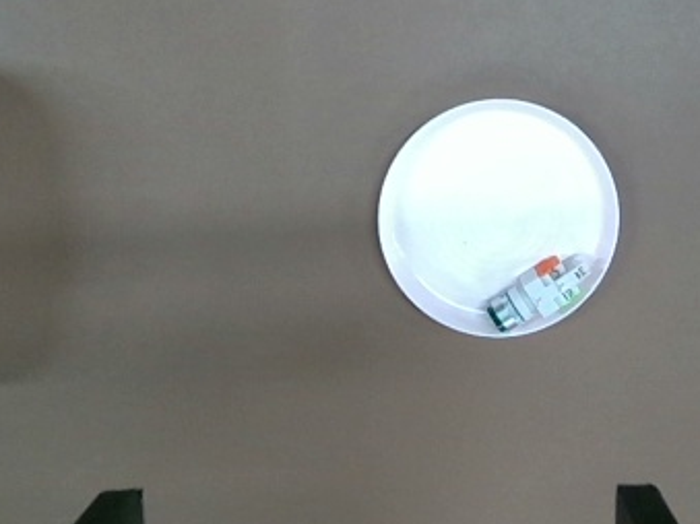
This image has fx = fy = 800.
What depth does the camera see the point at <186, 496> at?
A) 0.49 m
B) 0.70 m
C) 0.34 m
B)

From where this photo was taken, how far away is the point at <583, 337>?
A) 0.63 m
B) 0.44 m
A)

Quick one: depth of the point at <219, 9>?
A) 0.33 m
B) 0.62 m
B)

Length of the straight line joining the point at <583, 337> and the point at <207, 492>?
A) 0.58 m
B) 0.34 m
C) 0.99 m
B)

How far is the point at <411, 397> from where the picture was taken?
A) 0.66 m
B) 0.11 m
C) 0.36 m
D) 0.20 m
A)

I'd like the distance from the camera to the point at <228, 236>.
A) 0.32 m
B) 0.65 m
B)

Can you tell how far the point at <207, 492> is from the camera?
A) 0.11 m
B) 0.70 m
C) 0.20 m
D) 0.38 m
B)

